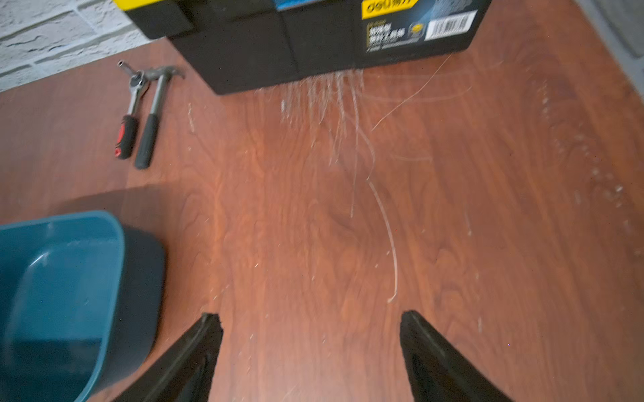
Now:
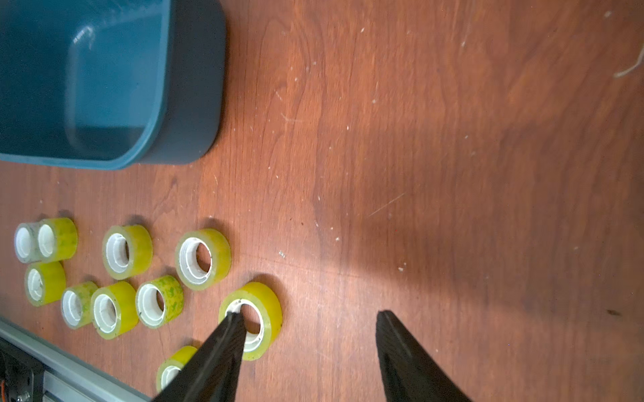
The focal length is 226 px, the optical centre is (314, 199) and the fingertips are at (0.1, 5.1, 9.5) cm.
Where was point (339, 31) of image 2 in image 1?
[242, 265]
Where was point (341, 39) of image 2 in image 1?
[244, 270]
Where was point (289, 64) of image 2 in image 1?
[210, 286]
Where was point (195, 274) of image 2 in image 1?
out of view
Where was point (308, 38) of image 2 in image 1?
[222, 268]
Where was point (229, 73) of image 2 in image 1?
[166, 292]
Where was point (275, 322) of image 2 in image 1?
out of view
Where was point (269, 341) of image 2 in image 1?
out of view
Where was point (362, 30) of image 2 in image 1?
[256, 265]
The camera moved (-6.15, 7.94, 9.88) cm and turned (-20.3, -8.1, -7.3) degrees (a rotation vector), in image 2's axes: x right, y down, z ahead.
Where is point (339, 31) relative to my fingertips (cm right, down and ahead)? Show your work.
Same point in image 1: (242, 265)
Lens distortion: small, but non-square pixels can throw off triangulation
Estimated depth ~ 15.9 cm
Right of the camera ~ 1.8 cm
Down from the camera ~ -11.0 cm
Offset = (right, down, depth) - fingertips = (1.8, -11.0, 15.9) - (0.1, 5.1, 9.5) = (1.7, -16.1, 6.4) cm
Would closing now pinch that exact spot? no
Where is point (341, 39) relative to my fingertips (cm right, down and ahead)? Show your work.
Same point in image 1: (244, 270)
Lens distortion: small, but non-square pixels can throw off triangulation
Estimated depth ~ 15.9 cm
Right of the camera ~ 1.9 cm
Down from the camera ~ -10.5 cm
Offset = (right, down, depth) - fingertips = (1.9, -10.5, 15.9) - (0.1, 5.1, 9.5) = (1.8, -15.6, 6.4) cm
Would closing now pinch that exact spot? no
